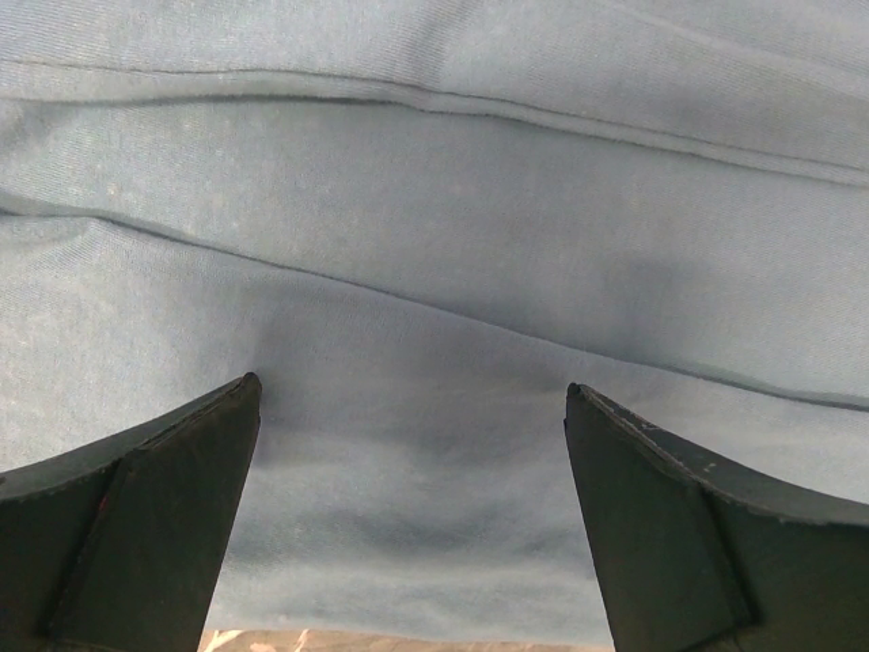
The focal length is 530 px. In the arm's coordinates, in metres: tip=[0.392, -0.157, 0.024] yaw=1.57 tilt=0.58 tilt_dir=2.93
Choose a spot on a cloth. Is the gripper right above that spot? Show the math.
Cloth: at (427, 213)
Spot straight below the gripper: (408, 377)
Offset right in the picture ≈ 0.005 m
Offset up in the picture ≈ 0.048 m
Picture right, in the arm's axes = (cos(yaw), sin(yaw)) = (cos(1.57), sin(1.57)) = (0.001, 1.000)
Picture up, in the arm's axes = (-sin(yaw), cos(yaw)) = (-1.000, 0.001)
Move = offset right × picture right + offset up × picture up = 0.005 × (0.001, 1.000) + 0.048 × (-1.000, 0.001) = (-0.048, 0.005) m
Target = tip + move = (0.392, -0.157) + (-0.048, 0.005) = (0.344, -0.152) m
Distance to move = √((-0.048)² + 0.005²) = 0.048 m
Lined up (within 0.02 m)? 0.048 ≥ 0.02, so no
